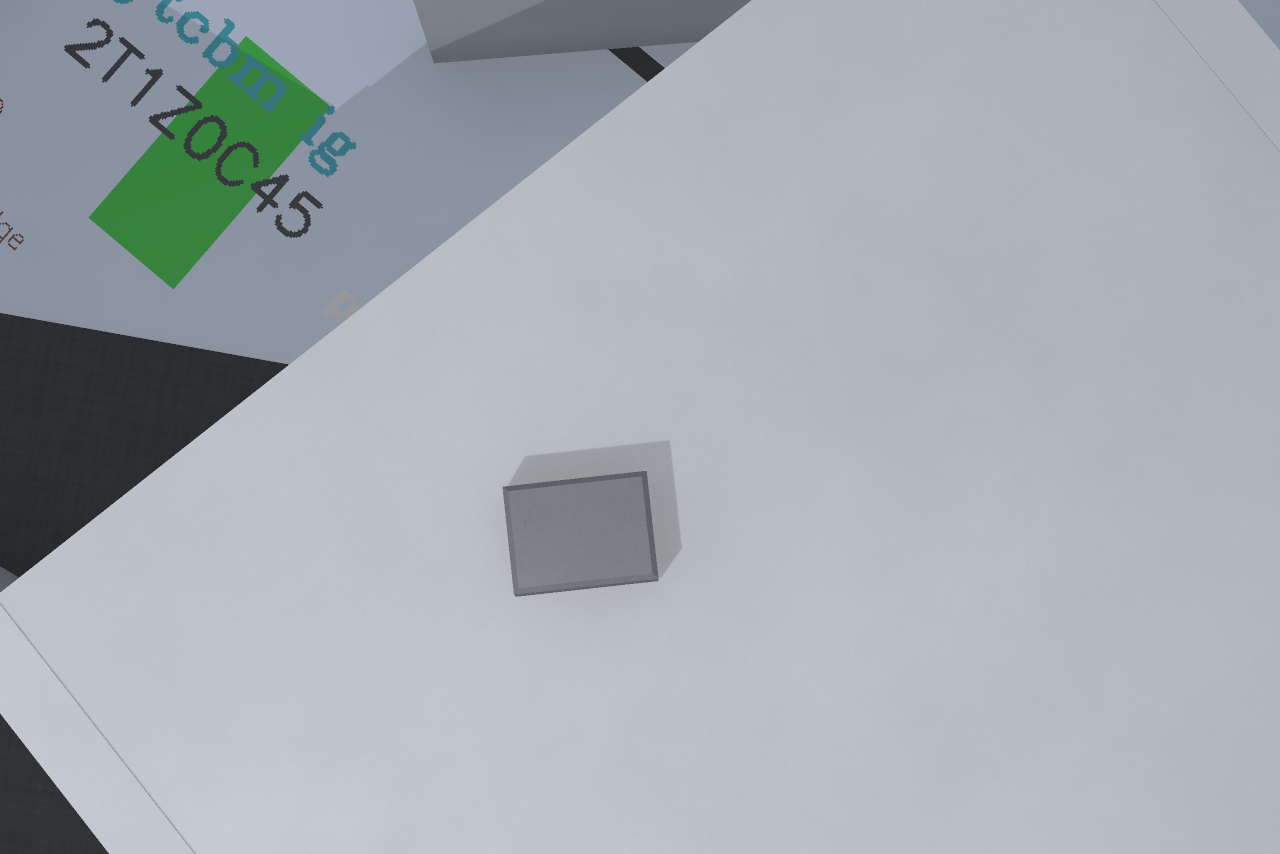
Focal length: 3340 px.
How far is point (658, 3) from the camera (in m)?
1.003
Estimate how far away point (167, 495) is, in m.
0.788
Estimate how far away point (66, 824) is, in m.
1.040
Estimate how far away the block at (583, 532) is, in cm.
78.3
